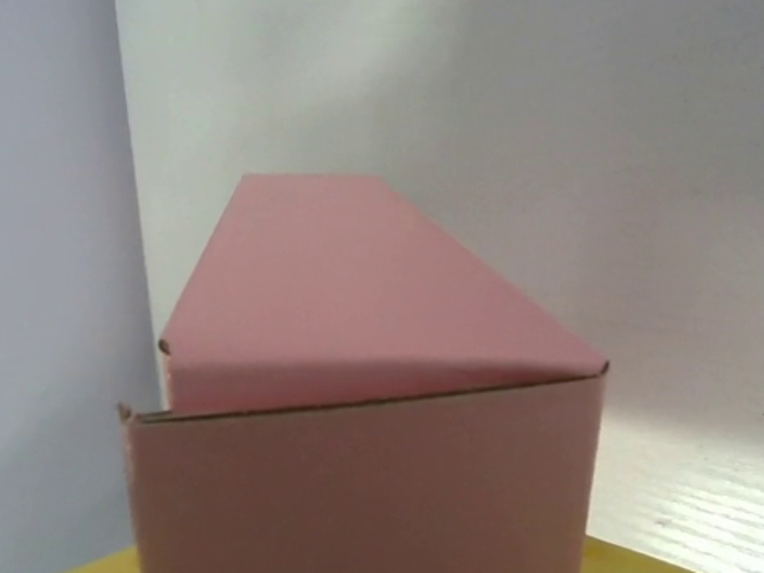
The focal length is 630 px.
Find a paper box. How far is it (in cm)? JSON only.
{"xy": [361, 483], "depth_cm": 5.4}
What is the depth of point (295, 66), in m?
0.335
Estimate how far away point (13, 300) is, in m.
0.597
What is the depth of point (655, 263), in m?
0.176
